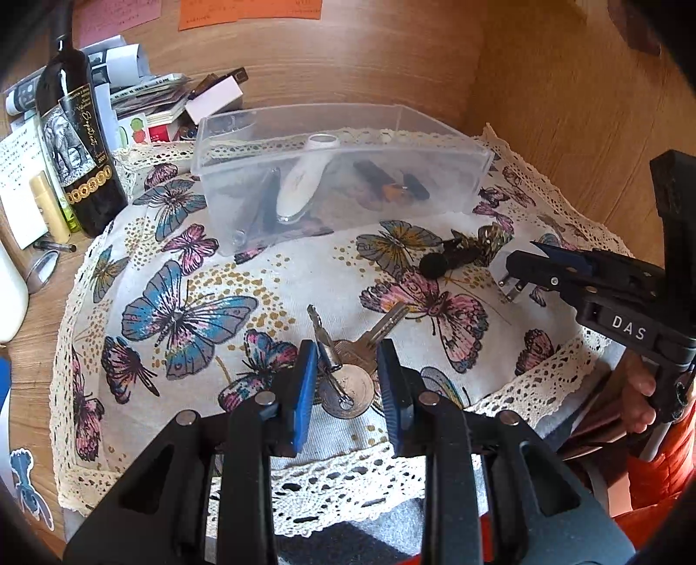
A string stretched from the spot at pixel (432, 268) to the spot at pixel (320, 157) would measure 0.107 m.
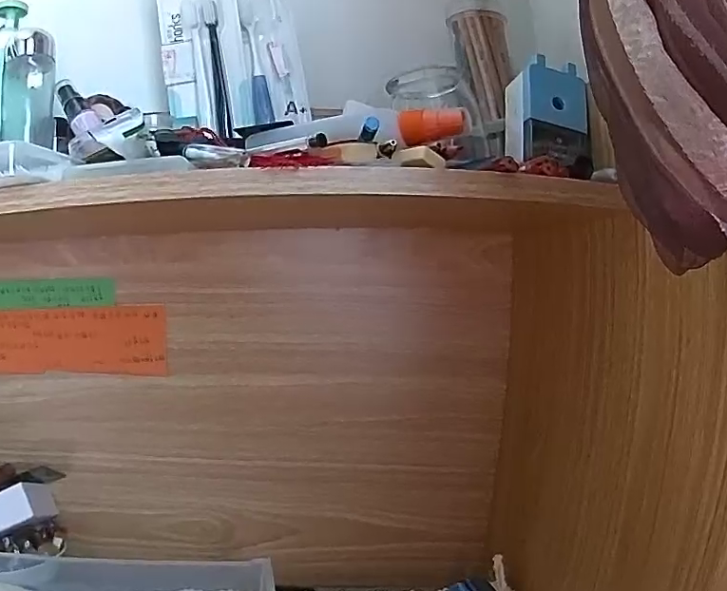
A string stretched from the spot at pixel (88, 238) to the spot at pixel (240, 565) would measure 0.313 m.
